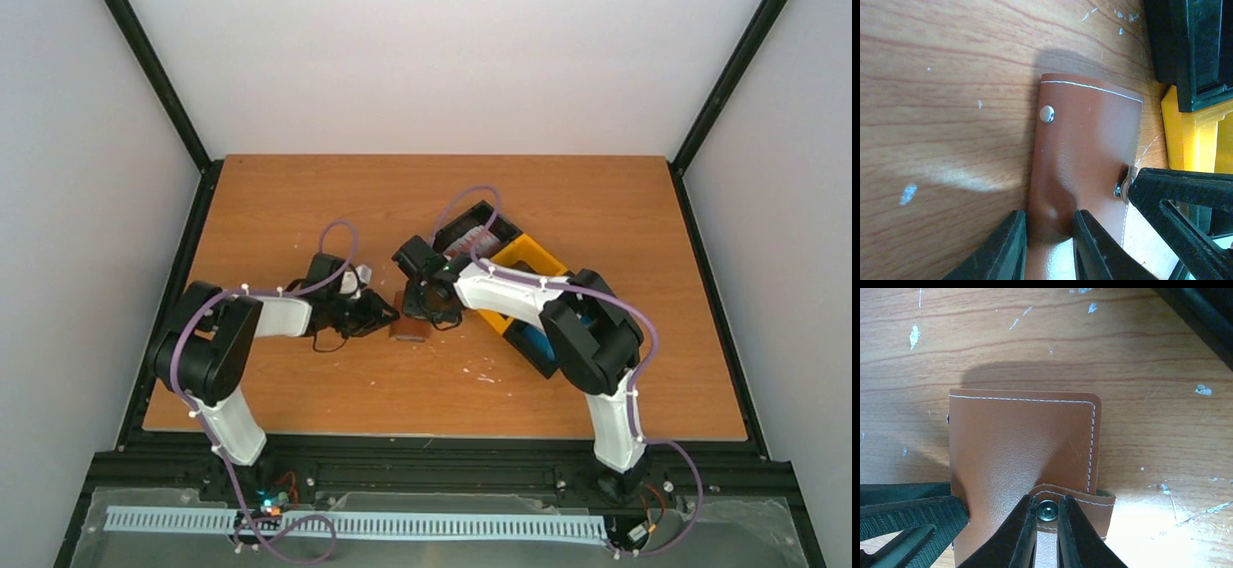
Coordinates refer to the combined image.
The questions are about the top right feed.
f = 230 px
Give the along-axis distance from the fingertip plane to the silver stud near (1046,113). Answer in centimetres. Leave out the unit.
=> 0.7
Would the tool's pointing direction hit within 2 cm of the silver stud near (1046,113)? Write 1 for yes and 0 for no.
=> 0
